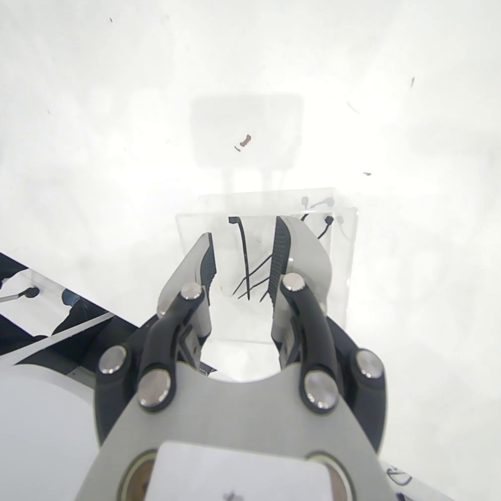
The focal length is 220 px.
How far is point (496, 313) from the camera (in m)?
0.15
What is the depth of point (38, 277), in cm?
128.8
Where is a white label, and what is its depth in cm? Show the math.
Pixel: (190, 476)
Edges: (151, 475), (328, 475)
Apparent size = 328 - 151 = 177 px
Real size ~ 3.4 cm
Depth = focal length * real size / apparent size = 220 * 3.4 / 177 = 4.2 cm
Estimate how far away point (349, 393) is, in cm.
6.2
